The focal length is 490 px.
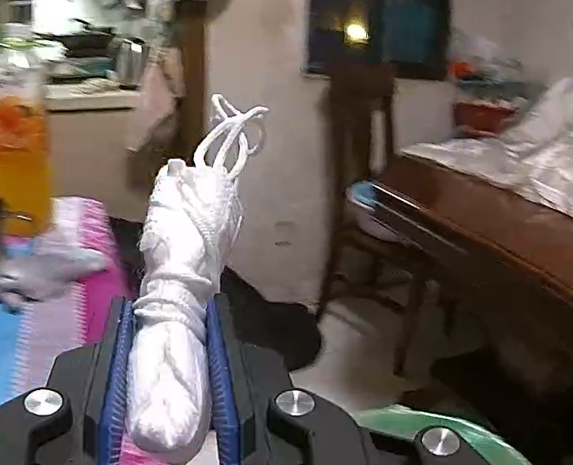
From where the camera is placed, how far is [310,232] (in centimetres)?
184.0

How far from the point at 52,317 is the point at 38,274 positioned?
5.4 centimetres

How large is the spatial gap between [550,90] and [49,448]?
1839 millimetres

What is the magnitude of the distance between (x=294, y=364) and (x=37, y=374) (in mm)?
1251

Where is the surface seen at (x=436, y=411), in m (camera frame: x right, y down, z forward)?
(0.464, 0.523, 1.323)

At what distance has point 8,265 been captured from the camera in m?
0.453

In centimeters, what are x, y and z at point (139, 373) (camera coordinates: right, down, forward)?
(-3.1, 3.2, 10.1)

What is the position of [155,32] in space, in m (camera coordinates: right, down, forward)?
(-0.497, -0.791, 1.749)

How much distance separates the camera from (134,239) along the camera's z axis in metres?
1.588

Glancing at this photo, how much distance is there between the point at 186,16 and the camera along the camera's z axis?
4.607 ft

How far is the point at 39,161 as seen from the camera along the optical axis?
1.954ft

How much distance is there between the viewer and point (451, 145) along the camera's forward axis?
4.063 feet

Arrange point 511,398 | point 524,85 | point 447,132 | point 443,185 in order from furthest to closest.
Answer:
point 447,132 → point 524,85 → point 511,398 → point 443,185

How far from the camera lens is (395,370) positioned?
1.553 metres

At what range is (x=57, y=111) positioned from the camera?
1.512 meters

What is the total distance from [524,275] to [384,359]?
1074mm

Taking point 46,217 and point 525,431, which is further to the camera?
point 525,431

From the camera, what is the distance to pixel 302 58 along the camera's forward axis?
1.582 meters

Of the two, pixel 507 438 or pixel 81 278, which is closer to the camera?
pixel 81 278

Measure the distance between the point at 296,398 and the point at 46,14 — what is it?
363.7cm

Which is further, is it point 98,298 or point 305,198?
point 305,198

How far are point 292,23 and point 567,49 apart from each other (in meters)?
1.119

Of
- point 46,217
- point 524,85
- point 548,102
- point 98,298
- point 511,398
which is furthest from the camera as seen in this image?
point 524,85
